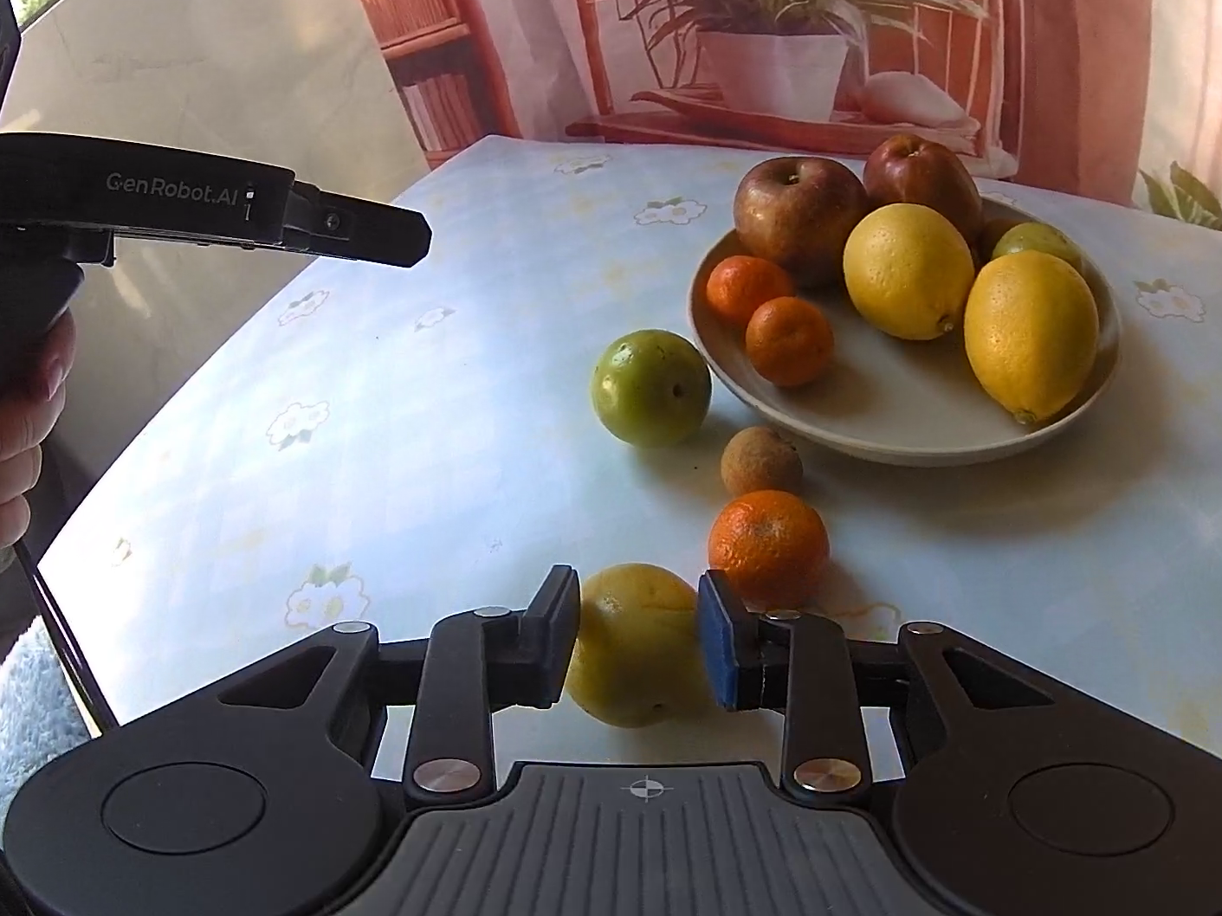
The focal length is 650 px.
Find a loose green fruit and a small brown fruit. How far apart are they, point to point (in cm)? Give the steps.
Loose green fruit: at (652, 389), depth ~ 23.8 cm
Small brown fruit: at (762, 462), depth ~ 22.0 cm
Difference across the image ~ 4.6 cm
Depth difference = 23.8 - 22.0 = 1.8 cm
Distance = sqrt(difference across the image**2 + depth difference**2) = sqrt(4.6**2 + 1.8**2) = 4.9 cm
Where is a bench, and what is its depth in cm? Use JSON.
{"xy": [236, 488], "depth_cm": 31.7}
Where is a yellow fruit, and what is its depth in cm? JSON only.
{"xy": [635, 648], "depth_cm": 13.4}
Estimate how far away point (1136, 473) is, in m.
0.197
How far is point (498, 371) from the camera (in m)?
0.327
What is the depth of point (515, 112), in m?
0.679
